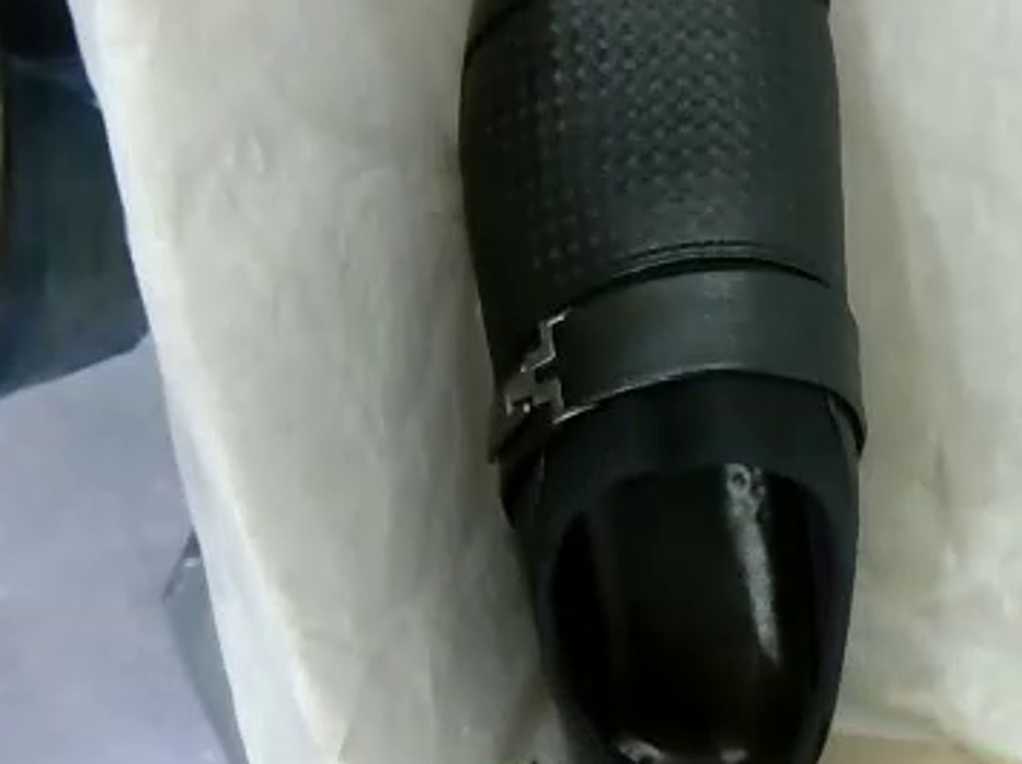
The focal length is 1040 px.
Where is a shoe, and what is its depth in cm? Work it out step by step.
Location: (648, 78)
Edge pixels: (487, 338), (846, 308)
Span in the image = sqrt((846 - 487)^2 + (338 - 308)^2) = 360 px
Physical span ≈ 7.3 cm
Distance = focal length * physical span / span in the image = 1040 * 7.3 / 360 = 21.1 cm
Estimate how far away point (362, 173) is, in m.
0.203
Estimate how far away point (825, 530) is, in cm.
20.2
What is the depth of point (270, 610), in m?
0.180
